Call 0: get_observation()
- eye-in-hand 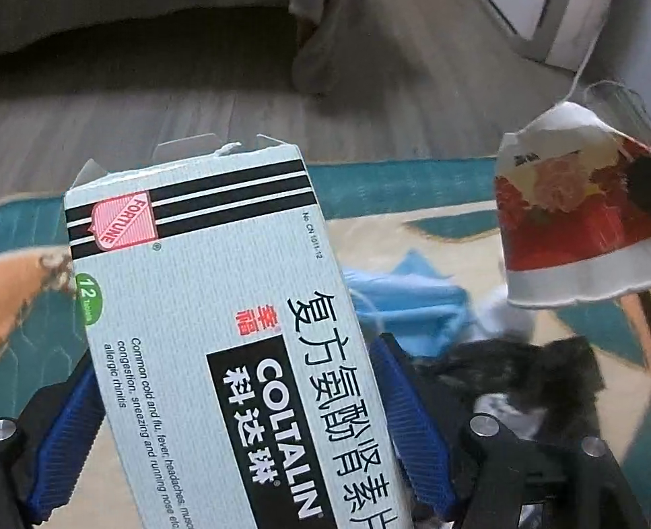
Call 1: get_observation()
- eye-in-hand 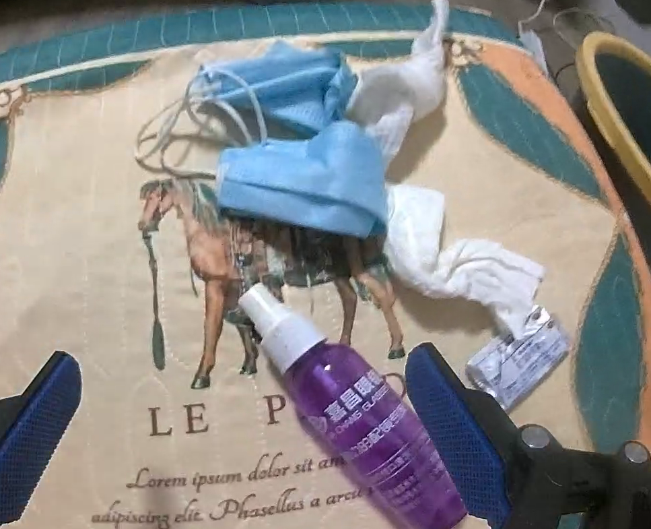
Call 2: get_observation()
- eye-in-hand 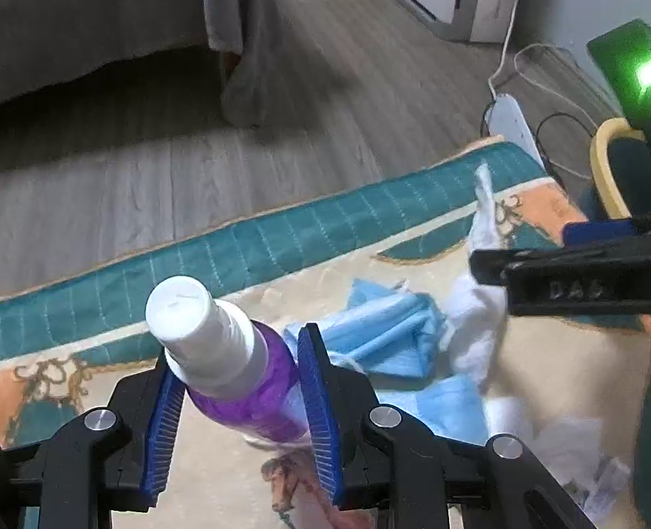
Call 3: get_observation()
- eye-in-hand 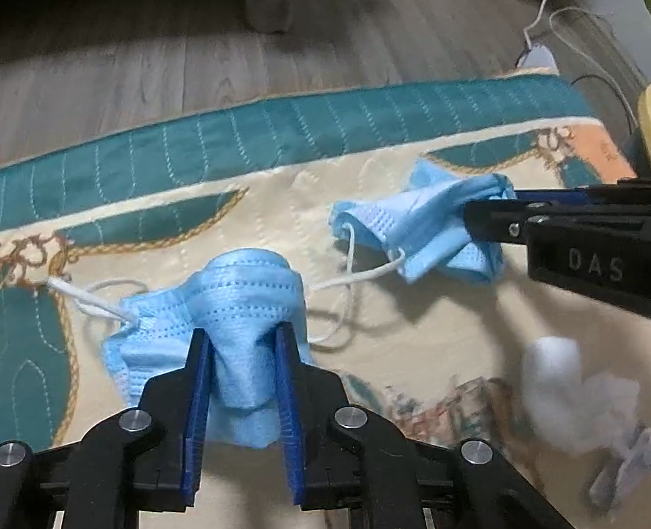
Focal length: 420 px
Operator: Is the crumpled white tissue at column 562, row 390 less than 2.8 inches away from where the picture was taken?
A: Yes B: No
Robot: B
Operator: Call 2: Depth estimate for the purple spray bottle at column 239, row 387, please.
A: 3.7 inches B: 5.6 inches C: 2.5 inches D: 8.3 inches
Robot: A
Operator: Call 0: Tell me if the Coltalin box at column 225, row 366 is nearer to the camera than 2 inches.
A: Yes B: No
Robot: B
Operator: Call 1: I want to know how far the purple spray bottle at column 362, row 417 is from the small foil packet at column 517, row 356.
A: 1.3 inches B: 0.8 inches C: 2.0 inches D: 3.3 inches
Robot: D
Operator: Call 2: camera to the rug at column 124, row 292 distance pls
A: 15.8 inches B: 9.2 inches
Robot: B
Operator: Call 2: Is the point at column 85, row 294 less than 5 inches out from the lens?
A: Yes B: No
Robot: B
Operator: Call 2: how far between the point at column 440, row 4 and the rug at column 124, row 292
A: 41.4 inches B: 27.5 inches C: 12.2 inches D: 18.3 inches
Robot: A
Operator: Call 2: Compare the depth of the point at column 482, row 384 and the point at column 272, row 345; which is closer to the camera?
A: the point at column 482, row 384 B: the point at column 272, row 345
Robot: B
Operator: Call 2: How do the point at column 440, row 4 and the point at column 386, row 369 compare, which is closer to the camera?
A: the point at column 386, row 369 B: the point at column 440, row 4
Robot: A
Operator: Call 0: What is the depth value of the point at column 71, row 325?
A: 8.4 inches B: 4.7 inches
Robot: A
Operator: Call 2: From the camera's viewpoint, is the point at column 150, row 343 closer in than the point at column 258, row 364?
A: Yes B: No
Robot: B
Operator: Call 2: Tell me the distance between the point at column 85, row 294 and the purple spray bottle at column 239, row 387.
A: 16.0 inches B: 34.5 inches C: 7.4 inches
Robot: C
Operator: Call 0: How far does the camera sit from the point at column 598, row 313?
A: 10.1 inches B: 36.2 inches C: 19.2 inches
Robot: A
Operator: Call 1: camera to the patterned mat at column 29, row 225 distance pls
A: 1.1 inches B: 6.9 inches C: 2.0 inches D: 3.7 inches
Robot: B
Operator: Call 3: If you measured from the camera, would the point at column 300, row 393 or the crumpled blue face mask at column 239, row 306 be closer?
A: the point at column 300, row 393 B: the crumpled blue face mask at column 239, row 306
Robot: A
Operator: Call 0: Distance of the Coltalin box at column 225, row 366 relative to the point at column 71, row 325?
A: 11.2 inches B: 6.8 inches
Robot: B
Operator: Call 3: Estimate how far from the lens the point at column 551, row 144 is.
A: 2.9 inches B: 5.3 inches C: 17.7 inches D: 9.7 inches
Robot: D
